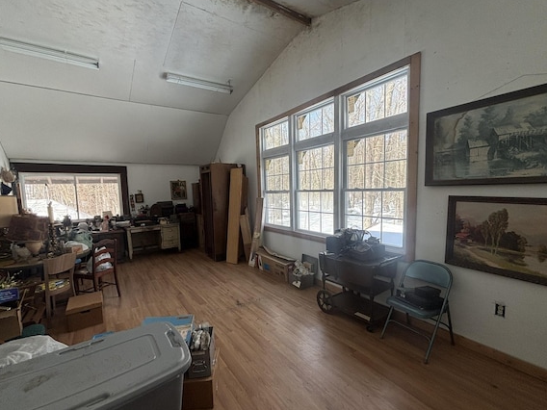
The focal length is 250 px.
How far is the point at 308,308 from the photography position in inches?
119

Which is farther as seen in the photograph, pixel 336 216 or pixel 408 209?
pixel 336 216

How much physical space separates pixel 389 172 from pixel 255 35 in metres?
2.88

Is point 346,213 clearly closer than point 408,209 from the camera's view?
No

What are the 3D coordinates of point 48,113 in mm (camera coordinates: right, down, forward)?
(-4026, -1636, 4471)

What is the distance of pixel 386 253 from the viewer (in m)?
2.81

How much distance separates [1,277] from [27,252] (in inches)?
20.2

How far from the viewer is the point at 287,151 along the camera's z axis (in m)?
4.30

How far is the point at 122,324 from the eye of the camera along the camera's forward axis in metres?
2.72

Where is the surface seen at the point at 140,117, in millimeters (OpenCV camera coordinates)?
(-2756, -1788, 5170)

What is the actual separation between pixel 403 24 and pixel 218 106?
3866mm

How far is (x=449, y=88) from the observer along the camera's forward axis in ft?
7.44

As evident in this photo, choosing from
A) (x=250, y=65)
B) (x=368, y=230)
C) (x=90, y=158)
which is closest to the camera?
(x=368, y=230)

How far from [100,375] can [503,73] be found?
3.07 m

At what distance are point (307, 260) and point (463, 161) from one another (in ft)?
7.95

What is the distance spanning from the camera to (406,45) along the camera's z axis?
2563 millimetres

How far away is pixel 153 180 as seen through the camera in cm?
652

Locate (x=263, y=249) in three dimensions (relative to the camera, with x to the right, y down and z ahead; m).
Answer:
(-0.19, 0.87, 4.74)

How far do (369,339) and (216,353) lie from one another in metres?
1.46

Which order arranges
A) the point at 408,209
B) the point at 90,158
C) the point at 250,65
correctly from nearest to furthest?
the point at 408,209 < the point at 250,65 < the point at 90,158

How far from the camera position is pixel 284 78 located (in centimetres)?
423

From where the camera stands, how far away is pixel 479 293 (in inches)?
84.7

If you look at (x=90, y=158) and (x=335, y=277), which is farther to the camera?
(x=90, y=158)
